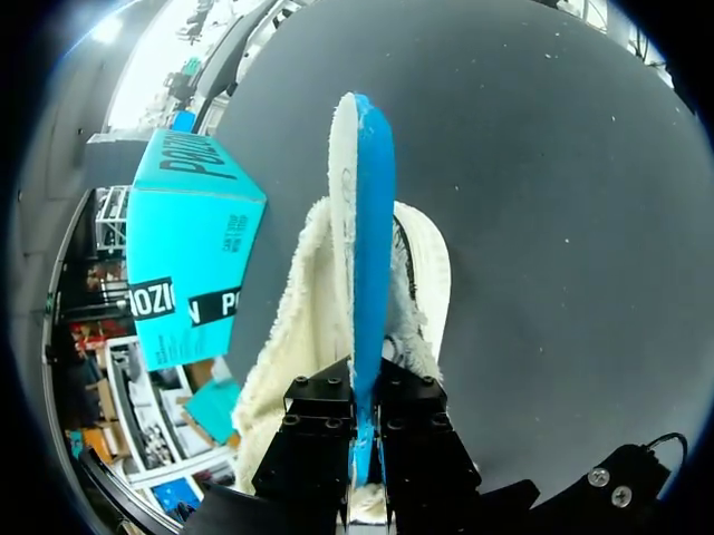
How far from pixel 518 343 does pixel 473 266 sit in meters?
0.053

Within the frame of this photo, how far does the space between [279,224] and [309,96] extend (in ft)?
0.497

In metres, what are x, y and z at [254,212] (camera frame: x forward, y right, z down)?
(0.234, -0.121, -0.069)

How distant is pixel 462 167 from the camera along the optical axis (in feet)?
0.409

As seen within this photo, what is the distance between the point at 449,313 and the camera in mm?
136

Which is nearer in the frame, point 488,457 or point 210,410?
point 488,457

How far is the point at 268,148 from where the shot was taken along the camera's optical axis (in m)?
0.244

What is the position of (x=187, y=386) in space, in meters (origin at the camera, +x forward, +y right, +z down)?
(1.358, -1.440, 0.909)

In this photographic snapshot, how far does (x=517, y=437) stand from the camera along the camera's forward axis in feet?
0.345

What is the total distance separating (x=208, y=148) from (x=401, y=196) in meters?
0.365

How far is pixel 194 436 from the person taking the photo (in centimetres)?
108.3

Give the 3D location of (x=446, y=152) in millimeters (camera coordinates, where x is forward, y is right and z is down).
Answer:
(129, 52, -78)

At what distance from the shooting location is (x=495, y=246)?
0.118m

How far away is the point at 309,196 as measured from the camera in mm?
201

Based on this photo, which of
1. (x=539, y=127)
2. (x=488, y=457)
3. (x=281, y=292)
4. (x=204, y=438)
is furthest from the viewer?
(x=204, y=438)

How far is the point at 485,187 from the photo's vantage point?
118 mm

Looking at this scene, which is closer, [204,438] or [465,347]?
[465,347]

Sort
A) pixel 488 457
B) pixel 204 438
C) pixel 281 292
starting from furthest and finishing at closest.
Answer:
pixel 204 438 → pixel 281 292 → pixel 488 457

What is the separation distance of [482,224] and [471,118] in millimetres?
72

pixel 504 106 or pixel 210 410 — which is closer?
pixel 504 106

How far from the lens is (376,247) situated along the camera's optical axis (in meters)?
0.069

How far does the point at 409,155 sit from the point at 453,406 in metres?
0.173

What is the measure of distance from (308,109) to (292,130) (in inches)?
1.17
